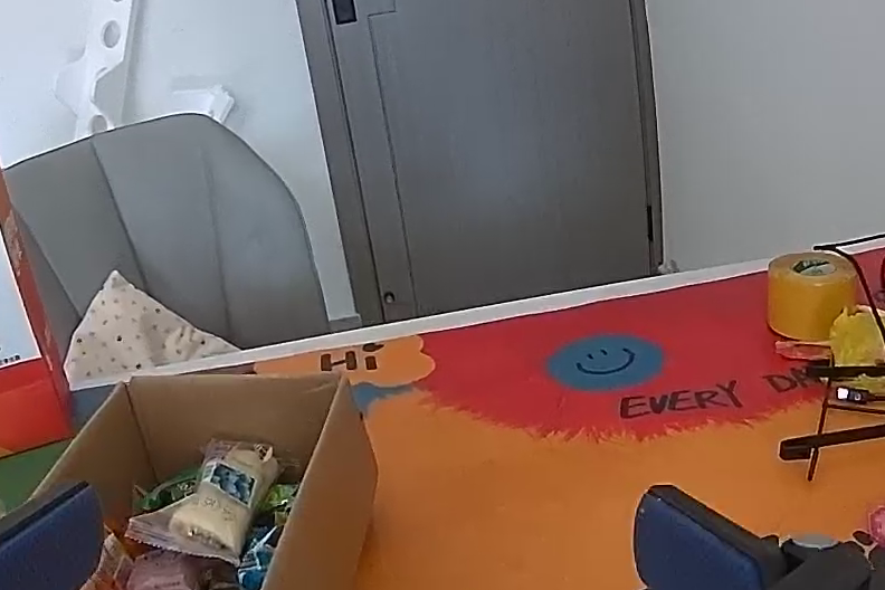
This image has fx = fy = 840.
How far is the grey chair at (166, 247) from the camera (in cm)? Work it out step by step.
Real size: about 29.3 cm
Endpoints: (136, 123), (183, 317)
Apparent size = sqrt((183 - 136)^2 + (317 - 123)^2) = 200 px
Depth = focal length * real size / apparent size = 840 * 29.3 / 200 = 123.1 cm
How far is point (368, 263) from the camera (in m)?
2.233
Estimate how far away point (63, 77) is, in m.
2.014
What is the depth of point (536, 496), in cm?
51.1
